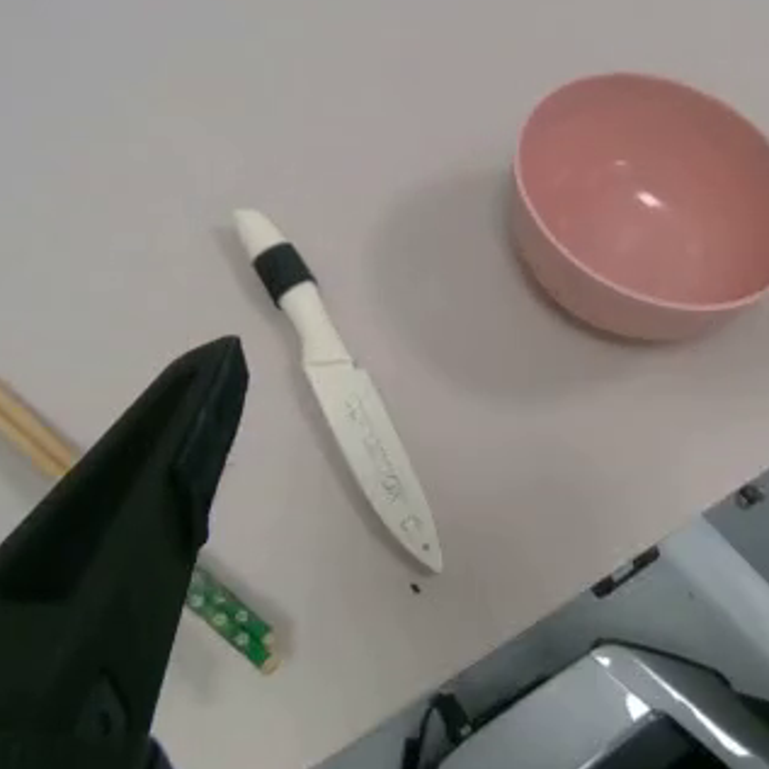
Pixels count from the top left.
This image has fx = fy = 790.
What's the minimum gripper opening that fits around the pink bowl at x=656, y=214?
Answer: Roughly 5.8 inches.
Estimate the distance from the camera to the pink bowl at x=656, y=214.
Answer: Roughly 17.8 inches.
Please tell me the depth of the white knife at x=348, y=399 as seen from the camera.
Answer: Roughly 14.5 inches.
